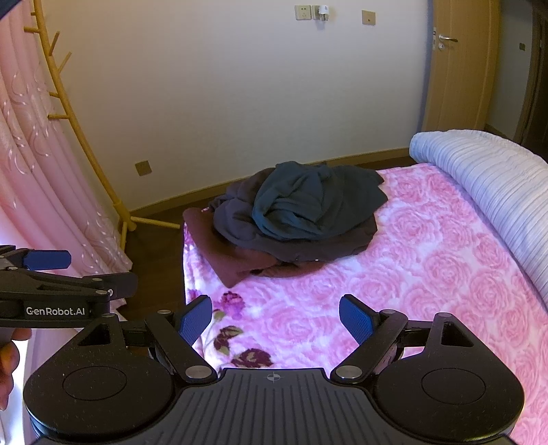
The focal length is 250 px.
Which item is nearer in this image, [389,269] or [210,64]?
[389,269]

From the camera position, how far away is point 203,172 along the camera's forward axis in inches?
56.67

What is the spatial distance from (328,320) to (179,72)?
4.079ft

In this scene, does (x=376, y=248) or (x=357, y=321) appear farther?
(x=376, y=248)

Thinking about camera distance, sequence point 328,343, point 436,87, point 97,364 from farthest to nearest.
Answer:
point 436,87 > point 328,343 > point 97,364

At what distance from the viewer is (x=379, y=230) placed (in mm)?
588

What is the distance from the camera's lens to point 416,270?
1.675 feet

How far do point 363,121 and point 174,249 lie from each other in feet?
4.470

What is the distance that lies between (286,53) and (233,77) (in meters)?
0.303

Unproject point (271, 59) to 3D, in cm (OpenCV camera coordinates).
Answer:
(-2.9, -91.0, 107.0)

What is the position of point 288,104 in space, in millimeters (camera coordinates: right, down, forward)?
(64, -743, 1276)

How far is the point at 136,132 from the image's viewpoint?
1.138 m

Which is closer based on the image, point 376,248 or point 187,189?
point 376,248

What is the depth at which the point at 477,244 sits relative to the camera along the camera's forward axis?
53.5 cm

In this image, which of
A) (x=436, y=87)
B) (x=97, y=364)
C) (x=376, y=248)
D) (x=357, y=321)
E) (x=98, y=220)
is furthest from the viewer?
(x=436, y=87)

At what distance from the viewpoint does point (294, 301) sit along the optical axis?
481 mm

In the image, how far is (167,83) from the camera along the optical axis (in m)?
1.013

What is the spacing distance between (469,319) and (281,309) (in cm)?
40.7

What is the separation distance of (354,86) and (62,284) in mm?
1591

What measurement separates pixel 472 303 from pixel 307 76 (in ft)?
4.222

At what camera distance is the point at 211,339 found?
0.433 m

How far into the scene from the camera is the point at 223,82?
1.098 m

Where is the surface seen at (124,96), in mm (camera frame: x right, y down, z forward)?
(-766, -719, 977)
